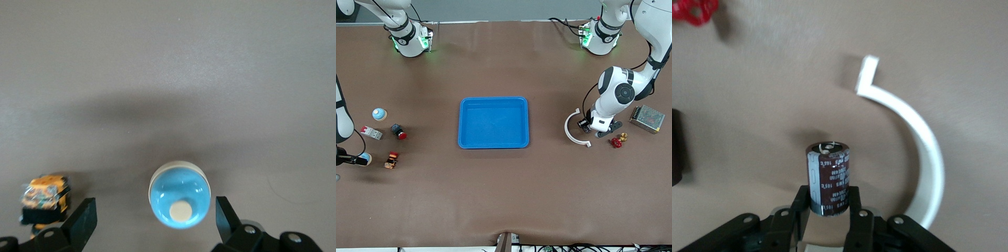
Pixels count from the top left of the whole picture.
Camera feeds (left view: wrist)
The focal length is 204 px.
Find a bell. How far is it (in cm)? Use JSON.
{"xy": [180, 194], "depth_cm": 18.2}
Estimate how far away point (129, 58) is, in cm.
19.7
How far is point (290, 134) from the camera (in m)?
0.21
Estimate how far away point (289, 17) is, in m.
0.19
